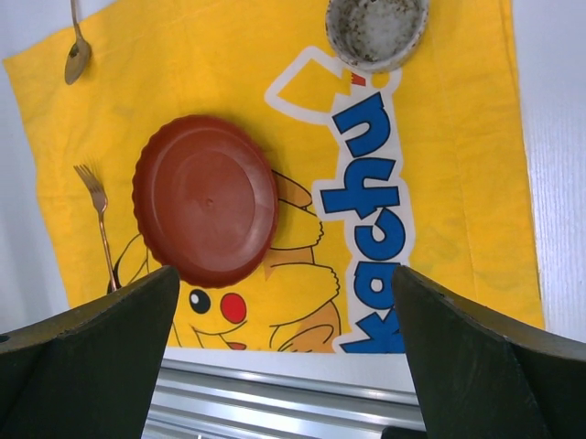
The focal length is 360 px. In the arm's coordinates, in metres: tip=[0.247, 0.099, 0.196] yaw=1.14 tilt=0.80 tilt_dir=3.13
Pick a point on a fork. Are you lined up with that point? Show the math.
Fork: pixel (92, 183)
Going straight down, the gripper lands at: (366, 217)
Offset right in the picture: about -0.330 m
Offset up in the picture: about 0.021 m
Picture right, in the arm's axes = (cos(yaw), sin(yaw)) = (cos(1.14), sin(1.14)) = (0.418, 0.909)
Picture up, in the arm's axes = (-sin(yaw), cos(yaw)) = (-0.909, 0.418)
Move = offset right * picture right + offset up * picture up = -0.330 * (0.418, 0.909) + 0.021 * (-0.909, 0.418) = (-0.157, -0.291) m
New position = tip + move = (0.247, 0.099) + (-0.157, -0.291) = (0.090, -0.192) m
Length of the move = sqrt((-0.157)^2 + (-0.291)^2) = 0.331 m
Lined up (within 0.02 m)? 0.331 >= 0.02, so no
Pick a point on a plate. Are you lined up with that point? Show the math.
Plate: pixel (204, 187)
Going straight down, the gripper lands at: (366, 217)
Offset right in the picture: about -0.167 m
Offset up in the picture: about 0.020 m
Picture right, in the arm's axes = (cos(yaw), sin(yaw)) = (cos(1.14), sin(1.14)) = (0.418, 0.909)
Picture up, in the arm's axes = (-sin(yaw), cos(yaw)) = (-0.909, 0.418)
Move = offset right * picture right + offset up * picture up = -0.167 * (0.418, 0.909) + 0.020 * (-0.909, 0.418) = (-0.088, -0.143) m
New position = tip + move = (0.247, 0.099) + (-0.088, -0.143) = (0.159, -0.044) m
Length of the move = sqrt((-0.088)^2 + (-0.143)^2) = 0.168 m
Lined up (within 0.02 m)? 0.168 >= 0.02, so no
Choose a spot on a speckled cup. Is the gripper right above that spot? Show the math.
Speckled cup: pixel (373, 34)
Going straight down, the gripper lands at: (366, 217)
Offset right in the picture: about 0.002 m
Offset up in the picture: about 0.148 m
Picture right, in the arm's axes = (cos(yaw), sin(yaw)) = (cos(1.14), sin(1.14)) = (0.418, 0.909)
Picture up, in the arm's axes = (-sin(yaw), cos(yaw)) = (-0.909, 0.418)
Move = offset right * picture right + offset up * picture up = 0.002 * (0.418, 0.909) + 0.148 * (-0.909, 0.418) = (-0.134, 0.064) m
New position = tip + move = (0.247, 0.099) + (-0.134, 0.064) = (0.113, 0.163) m
Length of the move = sqrt((-0.134)^2 + 0.064^2) = 0.148 m
Lined up (within 0.02 m)? 0.148 >= 0.02, so no
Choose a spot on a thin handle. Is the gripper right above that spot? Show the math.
Thin handle: pixel (103, 229)
Going straight down, the gripper lands at: (366, 217)
Offset right in the picture: about -0.322 m
Offset up in the picture: about -0.036 m
Picture right, in the arm's axes = (cos(yaw), sin(yaw)) = (cos(1.14), sin(1.14)) = (0.418, 0.909)
Picture up, in the arm's axes = (-sin(yaw), cos(yaw)) = (-0.909, 0.418)
Move = offset right * picture right + offset up * picture up = -0.322 * (0.418, 0.909) + (-0.036) * (-0.909, 0.418) = (-0.102, -0.308) m
New position = tip + move = (0.247, 0.099) + (-0.102, -0.308) = (0.145, -0.209) m
Length of the move = sqrt((-0.102)^2 + (-0.308)^2) = 0.324 m
Lined up (within 0.02 m)? 0.324 >= 0.02, so no
